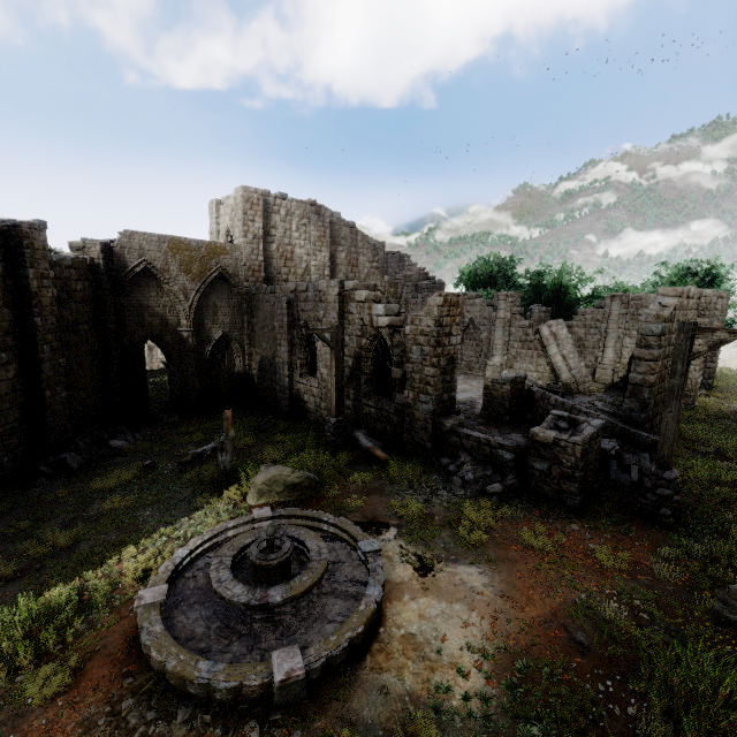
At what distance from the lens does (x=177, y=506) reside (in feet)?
33.6

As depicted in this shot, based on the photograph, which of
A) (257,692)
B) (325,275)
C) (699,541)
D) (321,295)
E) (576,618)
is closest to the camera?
(257,692)

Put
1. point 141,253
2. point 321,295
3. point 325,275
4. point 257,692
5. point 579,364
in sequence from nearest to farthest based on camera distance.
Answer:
point 257,692 → point 321,295 → point 141,253 → point 579,364 → point 325,275

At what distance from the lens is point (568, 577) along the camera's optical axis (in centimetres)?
714

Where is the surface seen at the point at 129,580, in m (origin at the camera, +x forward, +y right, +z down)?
(7.13, -4.62, 4.11)

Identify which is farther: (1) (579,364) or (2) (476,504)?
(1) (579,364)

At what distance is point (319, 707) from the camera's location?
486 cm

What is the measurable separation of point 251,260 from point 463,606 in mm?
21883

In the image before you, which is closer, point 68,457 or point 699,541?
point 699,541

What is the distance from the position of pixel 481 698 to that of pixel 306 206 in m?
26.3

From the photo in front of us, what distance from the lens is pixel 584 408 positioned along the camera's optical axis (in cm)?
1469

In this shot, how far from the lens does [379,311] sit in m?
14.4

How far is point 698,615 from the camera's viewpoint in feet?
20.5

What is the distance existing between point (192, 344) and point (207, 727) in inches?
765

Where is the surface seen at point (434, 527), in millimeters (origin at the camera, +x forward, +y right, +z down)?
(8586, 1543, 3716)

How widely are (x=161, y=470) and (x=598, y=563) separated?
13.2 metres

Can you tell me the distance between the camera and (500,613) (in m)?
6.29

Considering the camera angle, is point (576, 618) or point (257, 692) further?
point (576, 618)

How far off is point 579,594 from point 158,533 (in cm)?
914

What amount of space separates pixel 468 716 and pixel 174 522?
25.6ft

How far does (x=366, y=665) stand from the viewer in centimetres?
543

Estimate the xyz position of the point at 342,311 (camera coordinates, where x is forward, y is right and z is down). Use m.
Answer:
(16.08, -1.13, -2.49)

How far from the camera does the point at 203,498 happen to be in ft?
35.1
